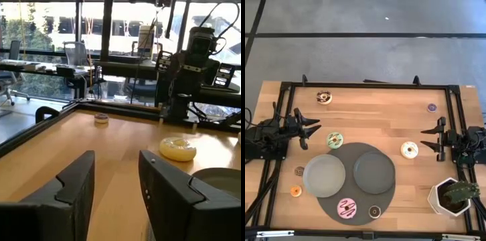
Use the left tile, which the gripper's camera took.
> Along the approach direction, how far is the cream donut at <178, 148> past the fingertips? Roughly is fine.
around 0.34 m
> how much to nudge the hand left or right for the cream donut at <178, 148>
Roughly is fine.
0.17 m to the right
